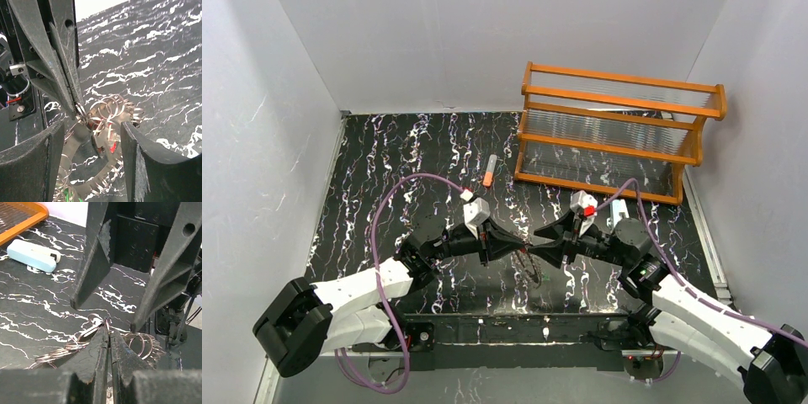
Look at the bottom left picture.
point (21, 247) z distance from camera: 459 millimeters
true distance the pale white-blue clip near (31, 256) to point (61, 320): 161 millimeters
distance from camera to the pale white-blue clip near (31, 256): 452 millimeters
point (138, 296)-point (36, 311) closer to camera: point (36, 311)
